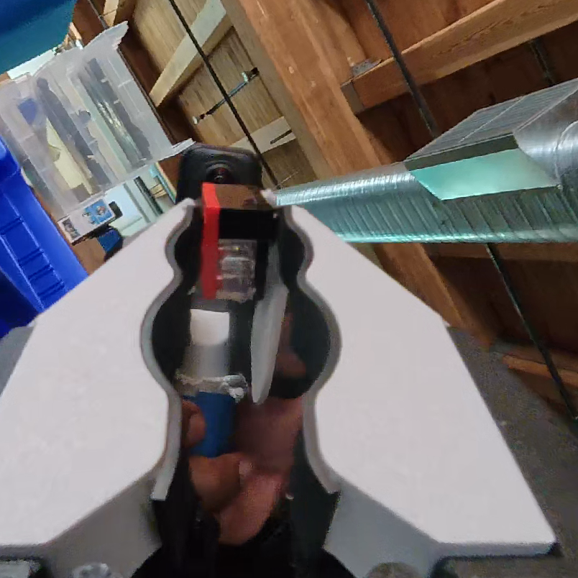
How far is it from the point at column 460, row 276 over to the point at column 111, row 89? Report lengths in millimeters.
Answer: 3384
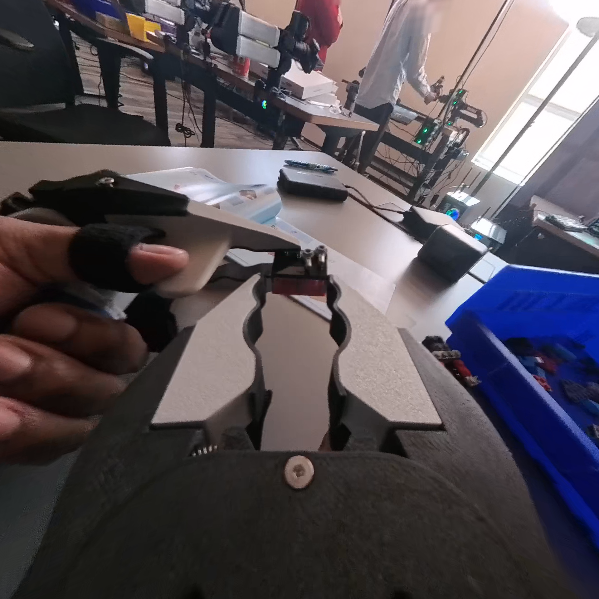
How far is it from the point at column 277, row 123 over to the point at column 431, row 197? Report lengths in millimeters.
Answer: 2642
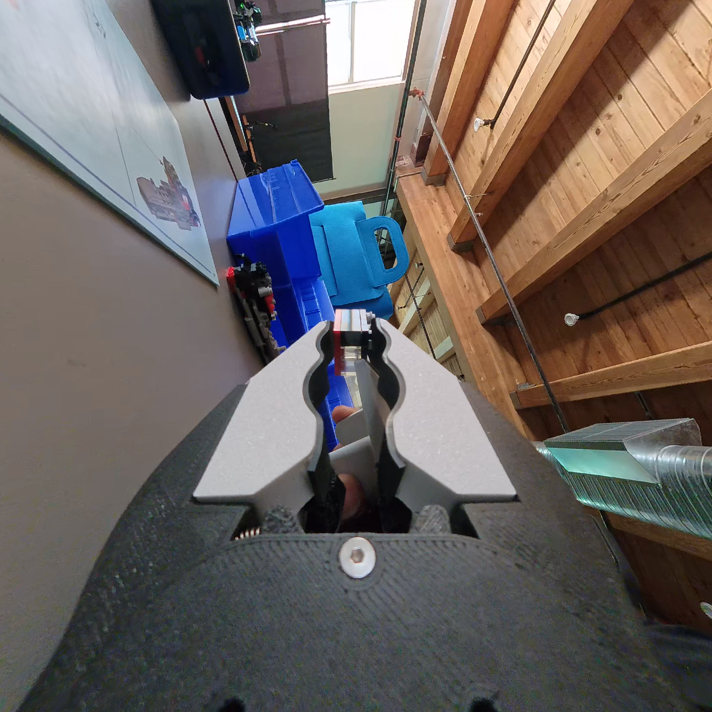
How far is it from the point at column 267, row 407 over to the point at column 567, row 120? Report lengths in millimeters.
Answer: 3748
